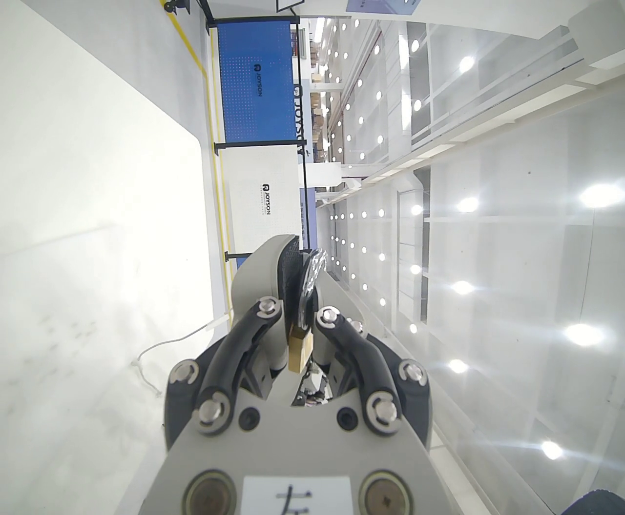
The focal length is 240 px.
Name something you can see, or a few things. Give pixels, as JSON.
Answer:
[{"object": "silver shackle", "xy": [308, 279]}, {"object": "lock", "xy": [298, 354]}]

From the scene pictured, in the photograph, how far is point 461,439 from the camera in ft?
22.748

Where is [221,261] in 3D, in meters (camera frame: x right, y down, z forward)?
(-1.137, 0.036, 3.246)

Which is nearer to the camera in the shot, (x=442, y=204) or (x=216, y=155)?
(x=216, y=155)

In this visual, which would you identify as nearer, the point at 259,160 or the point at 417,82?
the point at 259,160

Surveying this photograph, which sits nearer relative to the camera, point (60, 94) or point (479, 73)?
point (60, 94)

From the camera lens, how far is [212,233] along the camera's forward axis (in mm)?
2904

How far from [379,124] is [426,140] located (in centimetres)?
216.9

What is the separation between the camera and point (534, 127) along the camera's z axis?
16.717 ft

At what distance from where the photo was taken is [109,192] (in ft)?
1.010

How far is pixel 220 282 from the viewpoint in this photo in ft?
10.362

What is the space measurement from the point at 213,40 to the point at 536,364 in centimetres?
930.7

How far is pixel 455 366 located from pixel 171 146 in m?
9.135

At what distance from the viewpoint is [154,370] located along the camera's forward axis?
1.325ft

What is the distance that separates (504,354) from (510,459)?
9.739 feet

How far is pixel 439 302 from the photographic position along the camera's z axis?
755.0 centimetres

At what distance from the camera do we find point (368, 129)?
8.999m

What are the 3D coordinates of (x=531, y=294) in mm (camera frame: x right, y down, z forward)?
(5686, 897, 5523)
